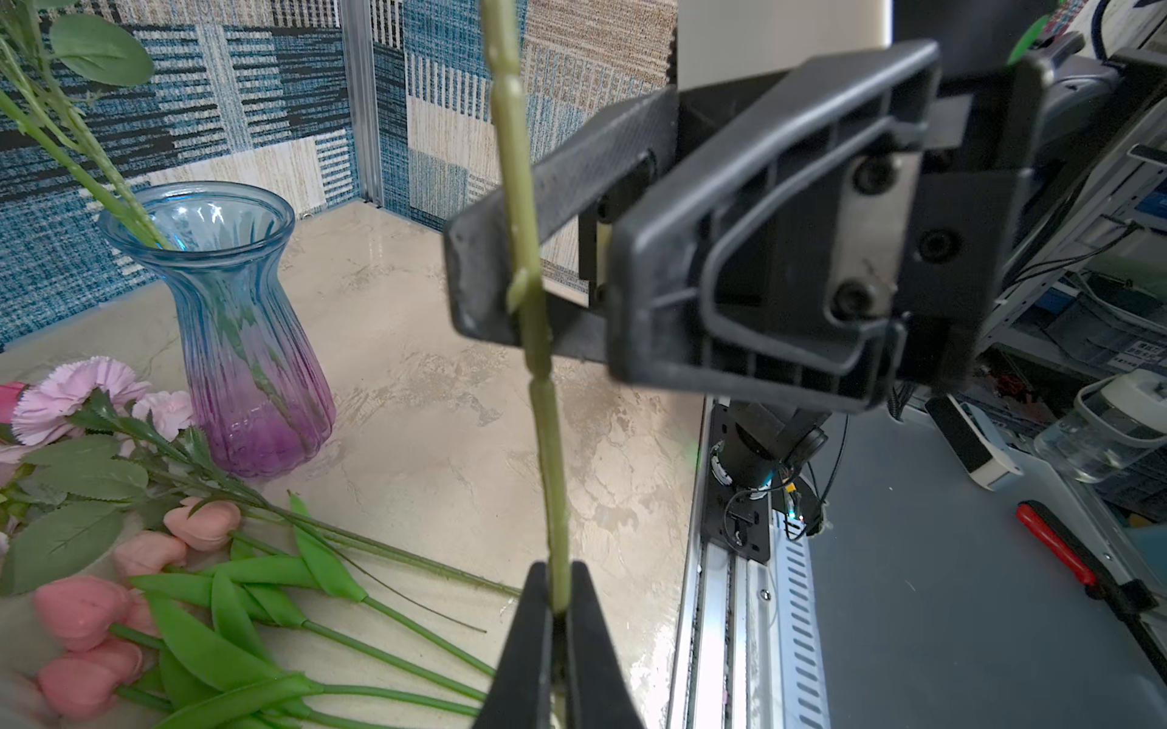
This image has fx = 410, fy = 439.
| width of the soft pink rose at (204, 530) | 4.3 cm |
